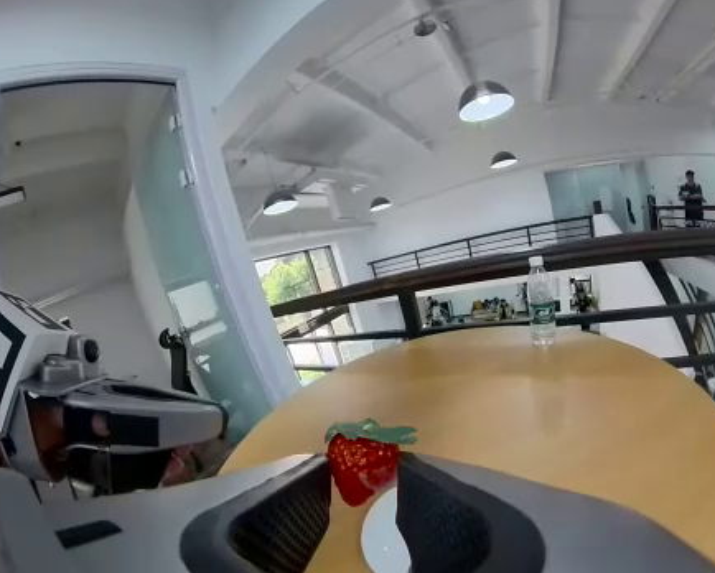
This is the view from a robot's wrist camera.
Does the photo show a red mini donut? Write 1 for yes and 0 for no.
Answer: 0
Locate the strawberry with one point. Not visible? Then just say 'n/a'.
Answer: [361, 463]
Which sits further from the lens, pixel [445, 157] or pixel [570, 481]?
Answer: pixel [445, 157]
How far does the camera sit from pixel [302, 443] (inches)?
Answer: 17.7
